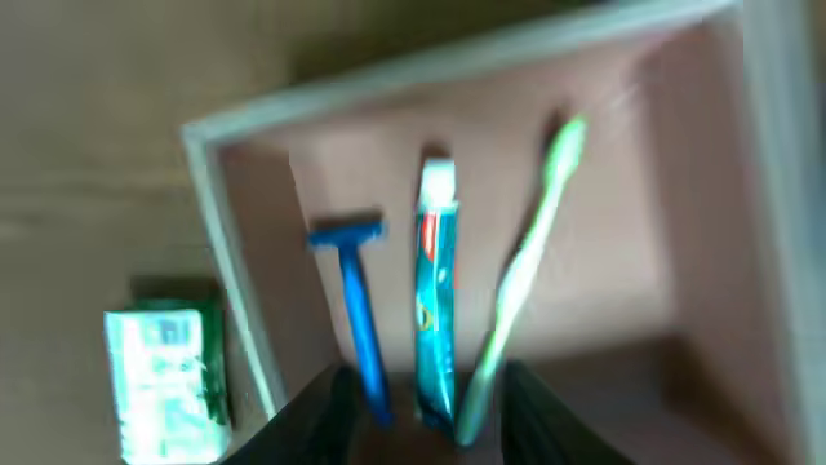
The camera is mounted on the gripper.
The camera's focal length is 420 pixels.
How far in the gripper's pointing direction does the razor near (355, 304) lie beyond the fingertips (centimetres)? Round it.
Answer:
11 centimetres.
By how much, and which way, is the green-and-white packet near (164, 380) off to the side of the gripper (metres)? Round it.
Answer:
0.13 metres left.
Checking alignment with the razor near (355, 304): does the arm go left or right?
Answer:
Left.
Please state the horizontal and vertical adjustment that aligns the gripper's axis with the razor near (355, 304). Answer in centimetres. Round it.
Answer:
3 centimetres left, then 6 centimetres down.
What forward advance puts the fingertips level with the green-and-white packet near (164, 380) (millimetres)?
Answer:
92 millimetres.
